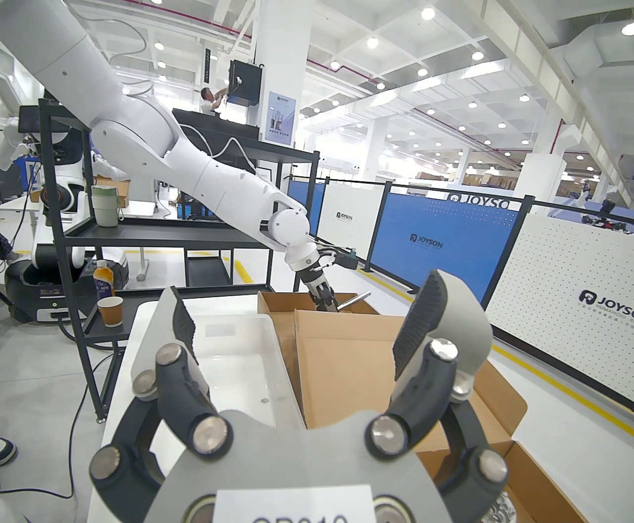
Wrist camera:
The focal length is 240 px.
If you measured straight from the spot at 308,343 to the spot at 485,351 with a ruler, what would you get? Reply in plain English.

The distance from the spot at 308,343 to the spot at 485,351 is 14 inches.

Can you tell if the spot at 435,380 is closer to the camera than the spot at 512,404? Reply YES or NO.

YES

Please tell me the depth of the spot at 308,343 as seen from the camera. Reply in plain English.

The camera sees the spot at 308,343 at a depth of 16 inches.

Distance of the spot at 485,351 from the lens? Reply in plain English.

Looking through the camera, the spot at 485,351 is about 3 inches away.

